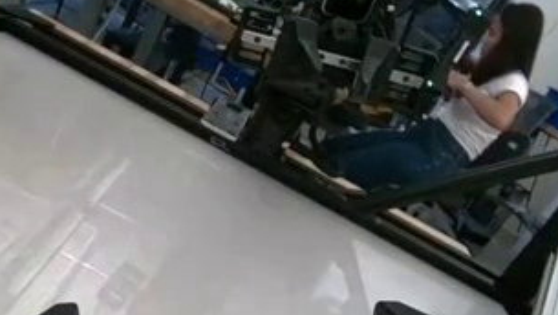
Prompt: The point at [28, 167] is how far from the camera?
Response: roughly 462 mm

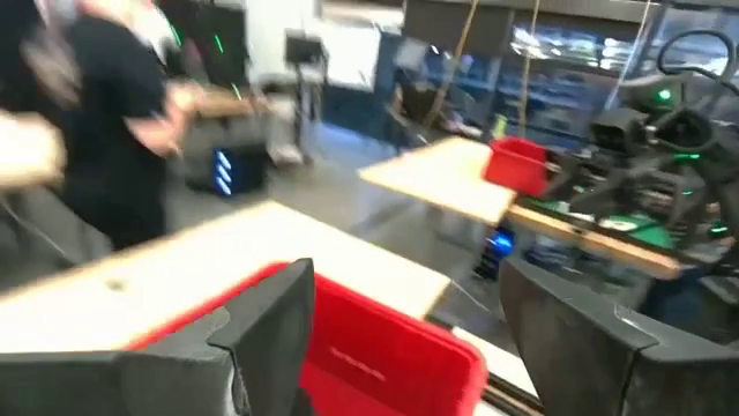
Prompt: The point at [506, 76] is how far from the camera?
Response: roughly 4393 mm

